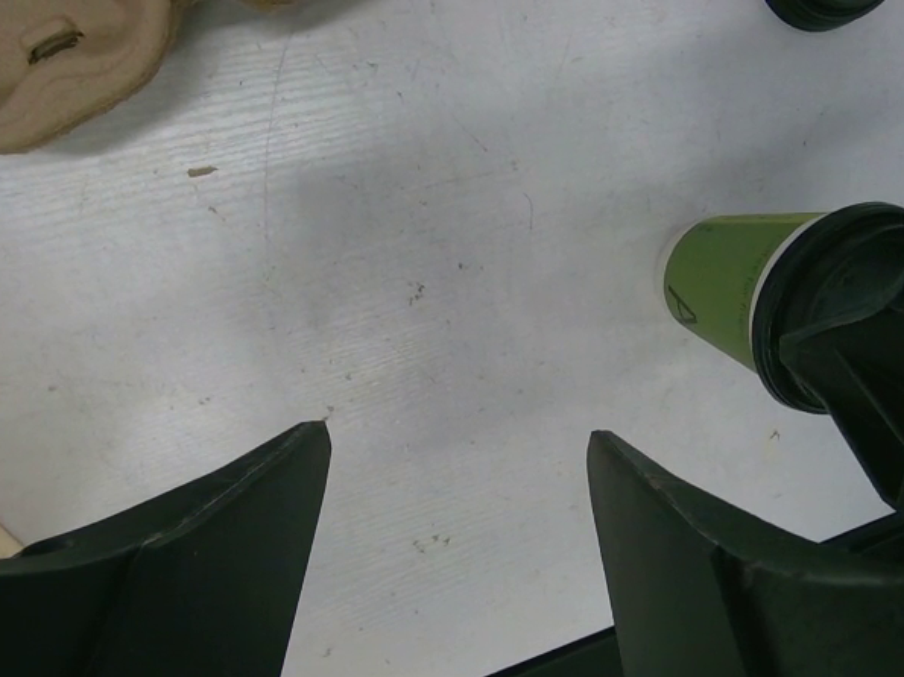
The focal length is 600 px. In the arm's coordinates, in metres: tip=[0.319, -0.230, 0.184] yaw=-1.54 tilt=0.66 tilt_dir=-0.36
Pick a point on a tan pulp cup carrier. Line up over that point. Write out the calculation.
Tan pulp cup carrier: at (69, 56)
Where the gripper would land: (378, 314)
Gap right in the image ≈ -0.106 m
Gap up in the image ≈ 0.103 m
Image right, in the arm's axes = (cos(yaw), sin(yaw)) = (cos(-1.54), sin(-1.54)) = (0.031, -1.000)
Image up, in the arm's axes = (-sin(yaw), cos(yaw)) = (1.000, 0.031)
Move = gap right × image right + gap up × image up = -0.106 × (0.031, -1.000) + 0.103 × (1.000, 0.031) = (0.100, 0.109) m
Target = tip + move = (0.319, -0.230) + (0.100, 0.109) = (0.419, -0.121) m
Distance to move = √(0.100² + 0.109²) = 0.148 m
Lined up before the move (within 0.02 m)? 0.148 ≥ 0.02, so no
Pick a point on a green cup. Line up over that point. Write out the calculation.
Green cup: at (719, 261)
Where the gripper would land: (378, 314)
Gap right in the image ≈ 0.153 m
Gap up in the image ≈ 0.029 m
Image right, in the arm's axes = (cos(yaw), sin(yaw)) = (cos(-1.54), sin(-1.54)) = (0.031, -1.000)
Image up, in the arm's axes = (-sin(yaw), cos(yaw)) = (1.000, 0.031)
Move = gap right × image right + gap up × image up = 0.153 × (0.031, -1.000) + 0.029 × (1.000, 0.031) = (0.034, -0.152) m
Target = tip + move = (0.319, -0.230) + (0.034, -0.152) = (0.353, -0.382) m
Distance to move = √(0.034² + (-0.152)²) = 0.156 m
Lined up before the move (within 0.02 m)? 0.156 ≥ 0.02, so no
